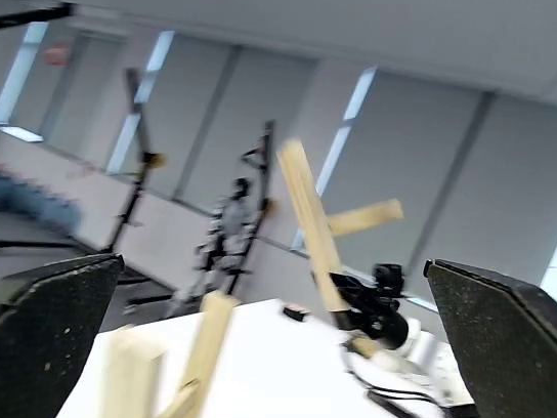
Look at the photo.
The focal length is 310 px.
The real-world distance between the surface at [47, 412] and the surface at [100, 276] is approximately 3.3 centimeters.
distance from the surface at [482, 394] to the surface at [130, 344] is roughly 20.5 centimeters
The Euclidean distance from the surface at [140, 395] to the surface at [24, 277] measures 17.7 centimeters.
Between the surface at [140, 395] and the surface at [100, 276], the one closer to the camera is the surface at [100, 276].
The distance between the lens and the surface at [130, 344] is 20.3 centimeters.
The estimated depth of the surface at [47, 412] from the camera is 6.6 centimeters.
